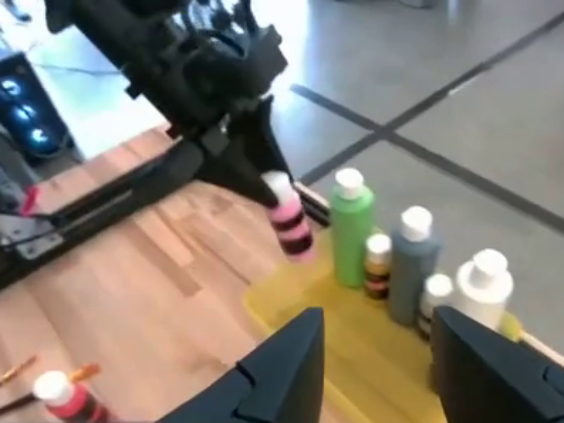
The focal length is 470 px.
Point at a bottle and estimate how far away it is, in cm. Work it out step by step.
Pixel: (354, 198)
Edge pixels: (331, 227), (371, 229)
Span in pixels = sqrt((371 - 331)**2 + (229 - 227)**2) = 40 px
Physical span ~ 4.5 cm
Distance = focal length * physical span / span in pixels = 470 * 4.5 / 40 = 52.9 cm
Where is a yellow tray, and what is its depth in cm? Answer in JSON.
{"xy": [377, 354], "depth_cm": 53.3}
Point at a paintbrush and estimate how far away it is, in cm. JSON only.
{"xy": [26, 364], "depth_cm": 54.6}
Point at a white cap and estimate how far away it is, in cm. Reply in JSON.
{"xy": [54, 389], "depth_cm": 41.7}
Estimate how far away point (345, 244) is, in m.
0.53
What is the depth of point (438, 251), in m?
0.47
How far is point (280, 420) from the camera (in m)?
0.06
